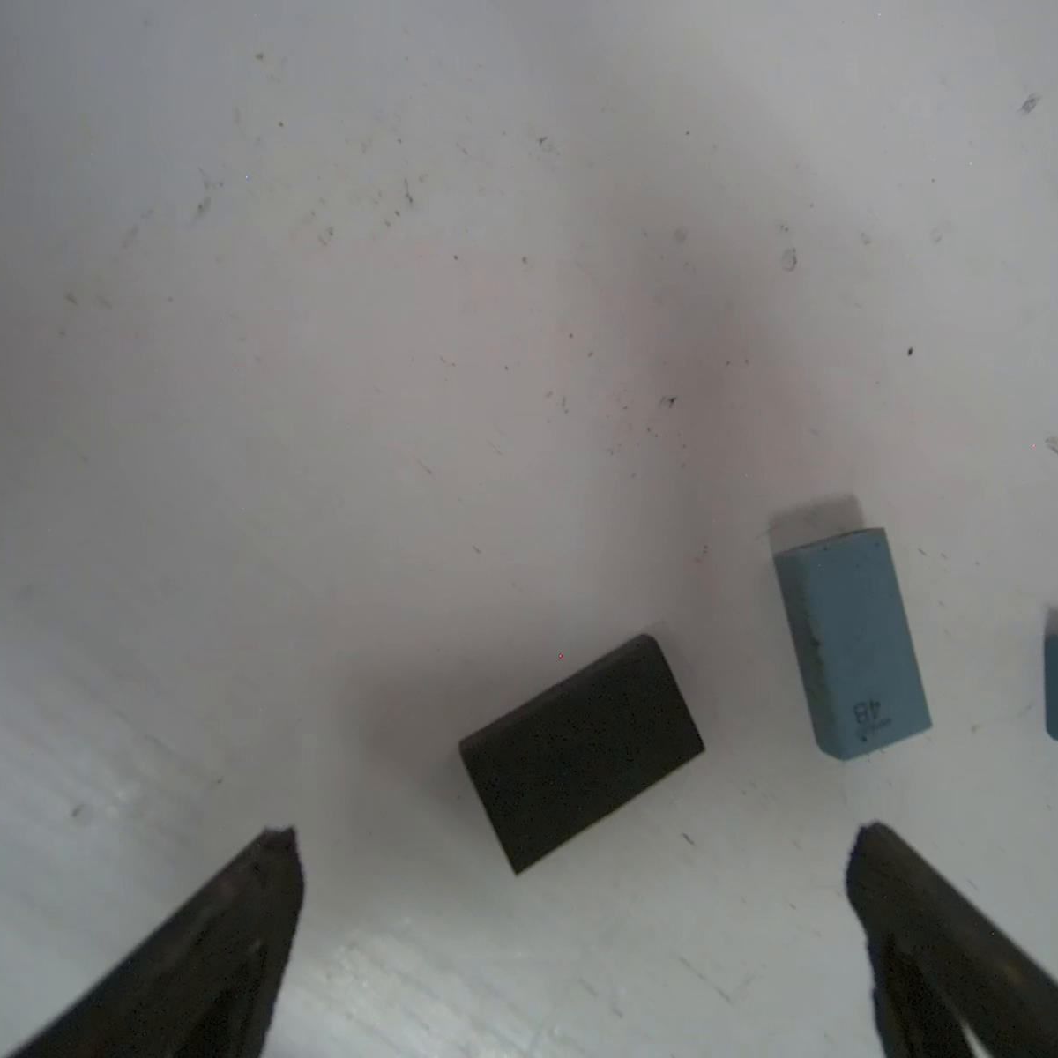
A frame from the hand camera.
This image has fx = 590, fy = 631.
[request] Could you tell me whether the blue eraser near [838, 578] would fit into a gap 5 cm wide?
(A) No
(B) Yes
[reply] B
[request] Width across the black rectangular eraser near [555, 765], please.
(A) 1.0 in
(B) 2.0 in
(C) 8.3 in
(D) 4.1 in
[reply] A
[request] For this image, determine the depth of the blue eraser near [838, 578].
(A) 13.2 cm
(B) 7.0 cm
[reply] A
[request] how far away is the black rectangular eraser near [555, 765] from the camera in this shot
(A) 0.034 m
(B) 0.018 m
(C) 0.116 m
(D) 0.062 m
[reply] C
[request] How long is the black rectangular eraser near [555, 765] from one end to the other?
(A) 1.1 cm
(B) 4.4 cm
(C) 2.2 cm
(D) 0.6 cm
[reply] B
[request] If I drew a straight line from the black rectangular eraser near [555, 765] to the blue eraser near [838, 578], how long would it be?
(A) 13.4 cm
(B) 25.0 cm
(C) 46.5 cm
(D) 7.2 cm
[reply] D
